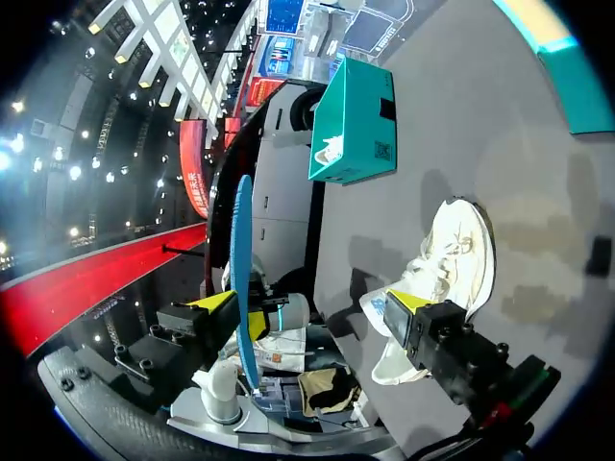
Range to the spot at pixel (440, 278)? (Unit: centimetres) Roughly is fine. 20 centimetres
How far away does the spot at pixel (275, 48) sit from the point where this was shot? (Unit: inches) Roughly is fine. 190 inches
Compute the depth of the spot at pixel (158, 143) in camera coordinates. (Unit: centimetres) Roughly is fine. 432 centimetres
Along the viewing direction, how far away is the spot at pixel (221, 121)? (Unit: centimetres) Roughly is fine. 526 centimetres
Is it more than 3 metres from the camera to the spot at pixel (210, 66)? Yes
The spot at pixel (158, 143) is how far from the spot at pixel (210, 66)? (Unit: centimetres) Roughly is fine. 328 centimetres
